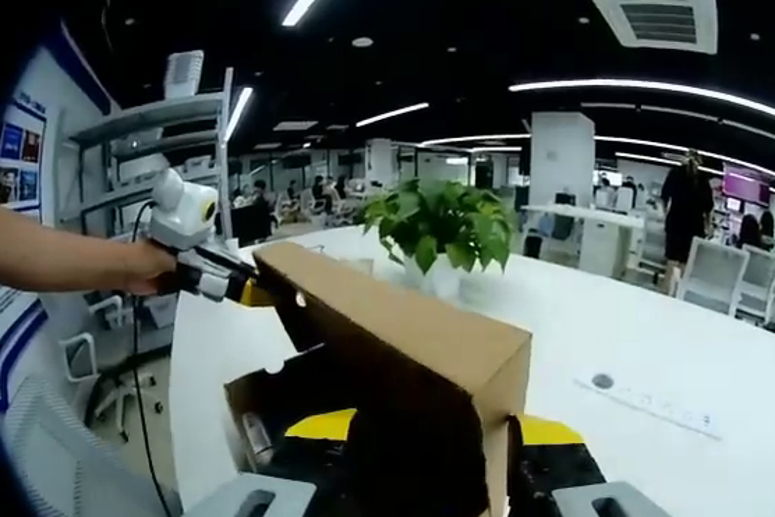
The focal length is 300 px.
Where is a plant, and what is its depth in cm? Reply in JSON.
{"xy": [435, 218], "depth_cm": 61.4}
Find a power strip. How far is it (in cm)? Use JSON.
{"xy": [658, 407], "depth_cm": 32.8}
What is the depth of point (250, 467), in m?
0.253
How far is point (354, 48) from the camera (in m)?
2.565
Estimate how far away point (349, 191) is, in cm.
559.4
